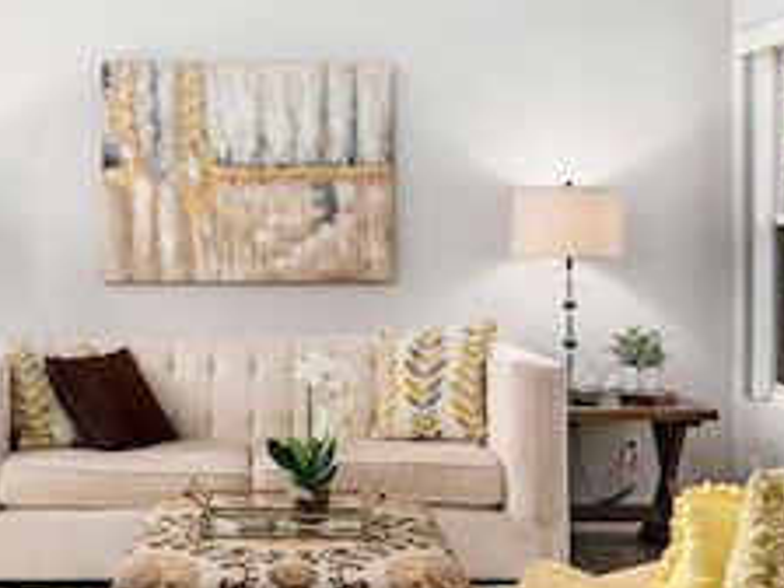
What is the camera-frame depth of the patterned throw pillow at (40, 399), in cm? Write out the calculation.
Edges: (30, 344), (38, 451)
Actual span across the view ≈ 37.9 cm
Span in pixels = sqrt((38 - 30)^2 + (451 - 344)^2) = 107 px
Focal length ≈ 1250 px
Depth = focal length * actual span / span in pixels = 1250 * 37.9 / 107 = 442.8 cm
